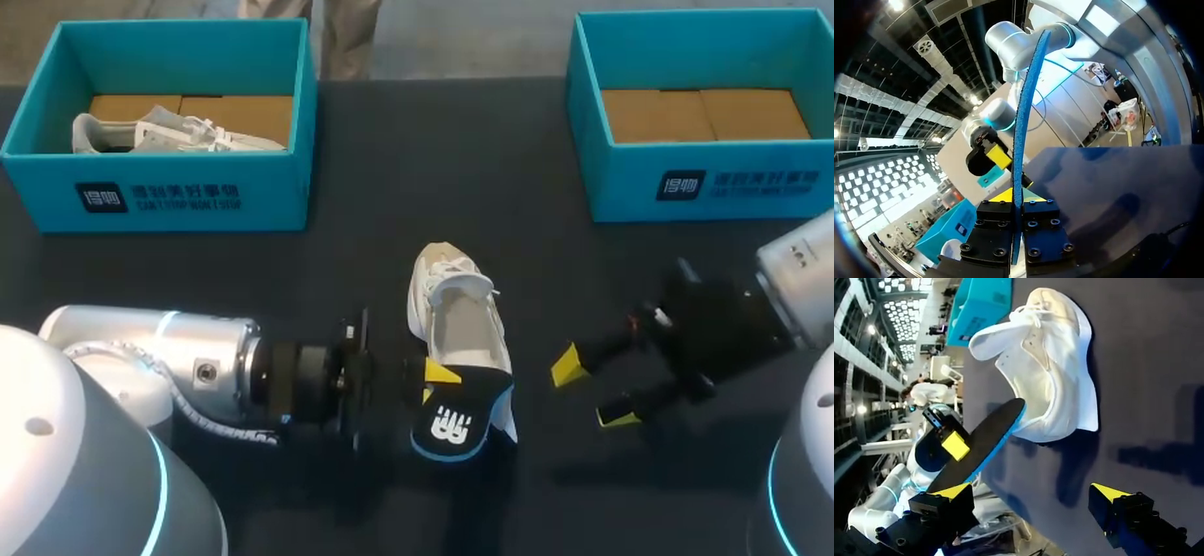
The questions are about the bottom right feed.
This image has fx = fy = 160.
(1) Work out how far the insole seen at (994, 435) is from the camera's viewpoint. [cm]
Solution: 17
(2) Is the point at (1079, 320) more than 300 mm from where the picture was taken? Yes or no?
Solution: no
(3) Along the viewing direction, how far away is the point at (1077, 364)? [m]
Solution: 0.21
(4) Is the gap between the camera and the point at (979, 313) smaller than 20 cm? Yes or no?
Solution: no
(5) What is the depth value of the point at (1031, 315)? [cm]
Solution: 20
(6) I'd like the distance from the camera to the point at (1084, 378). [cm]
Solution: 22
